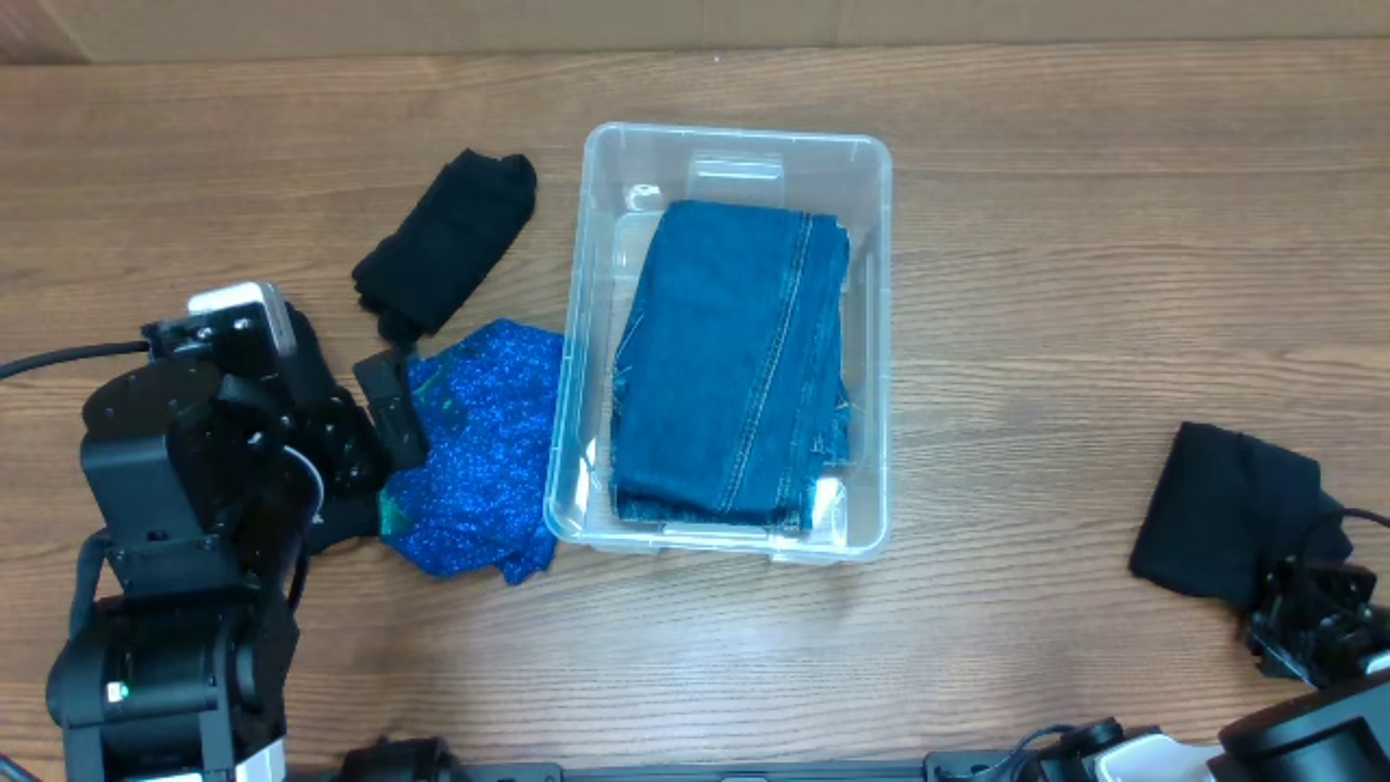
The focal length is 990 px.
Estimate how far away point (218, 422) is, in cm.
43.2
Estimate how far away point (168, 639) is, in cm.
39.9
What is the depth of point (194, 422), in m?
0.421
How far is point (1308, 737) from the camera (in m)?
0.455
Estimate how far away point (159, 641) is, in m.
0.398
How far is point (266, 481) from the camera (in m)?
0.497
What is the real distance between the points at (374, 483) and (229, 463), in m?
0.125
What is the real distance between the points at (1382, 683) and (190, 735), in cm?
51.1
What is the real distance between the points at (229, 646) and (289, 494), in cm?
11.8
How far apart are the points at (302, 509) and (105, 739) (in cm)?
14.5
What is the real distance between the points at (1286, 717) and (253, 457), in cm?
48.9
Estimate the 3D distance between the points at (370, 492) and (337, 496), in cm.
1.9
